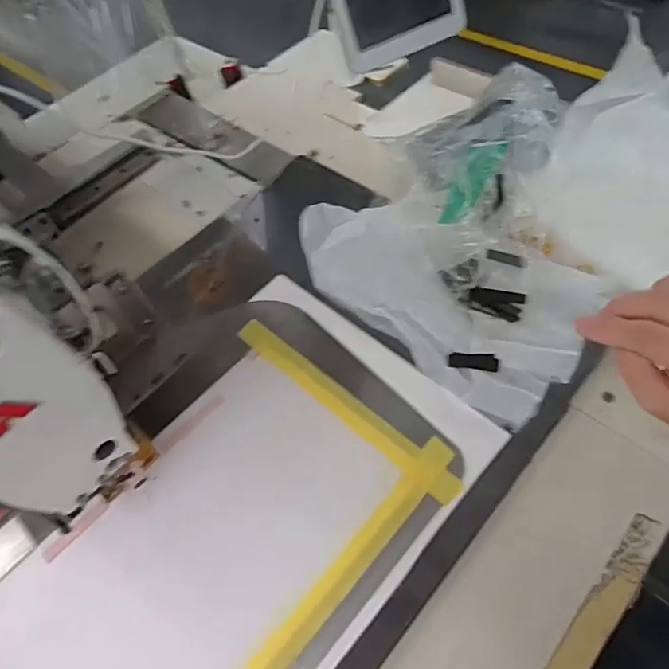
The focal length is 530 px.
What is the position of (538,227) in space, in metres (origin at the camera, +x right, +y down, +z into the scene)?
(0.209, -0.109, 0.524)

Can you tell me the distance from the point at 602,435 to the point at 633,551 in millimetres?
96

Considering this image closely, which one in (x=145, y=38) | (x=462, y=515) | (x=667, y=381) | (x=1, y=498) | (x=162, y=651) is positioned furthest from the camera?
(x=145, y=38)

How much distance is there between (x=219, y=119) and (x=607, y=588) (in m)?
0.759

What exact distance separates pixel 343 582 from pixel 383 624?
4.1cm

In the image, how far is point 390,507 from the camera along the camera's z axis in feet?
1.428

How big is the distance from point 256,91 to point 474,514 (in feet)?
2.379

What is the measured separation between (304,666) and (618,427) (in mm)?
323

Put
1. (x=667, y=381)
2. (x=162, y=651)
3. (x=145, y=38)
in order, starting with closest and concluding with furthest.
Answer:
(x=667, y=381), (x=162, y=651), (x=145, y=38)

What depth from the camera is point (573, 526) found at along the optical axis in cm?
42.4

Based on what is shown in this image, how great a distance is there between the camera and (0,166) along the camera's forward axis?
0.718 meters

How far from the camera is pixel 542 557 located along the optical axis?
0.413 metres

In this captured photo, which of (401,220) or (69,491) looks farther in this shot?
(401,220)

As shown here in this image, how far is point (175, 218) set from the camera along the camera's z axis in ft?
2.240

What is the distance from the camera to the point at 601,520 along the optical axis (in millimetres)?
423

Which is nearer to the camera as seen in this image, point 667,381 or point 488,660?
point 667,381

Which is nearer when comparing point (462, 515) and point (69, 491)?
point (69, 491)

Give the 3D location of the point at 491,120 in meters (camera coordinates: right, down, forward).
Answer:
(0.155, -0.209, 0.505)

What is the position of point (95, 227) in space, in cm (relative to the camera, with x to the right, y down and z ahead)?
(-28.9, -13.2, 66.0)

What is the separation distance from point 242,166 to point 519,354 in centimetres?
43.9

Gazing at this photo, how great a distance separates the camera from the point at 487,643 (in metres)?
0.389

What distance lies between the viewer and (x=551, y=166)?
1.742 feet

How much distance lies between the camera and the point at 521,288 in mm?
499
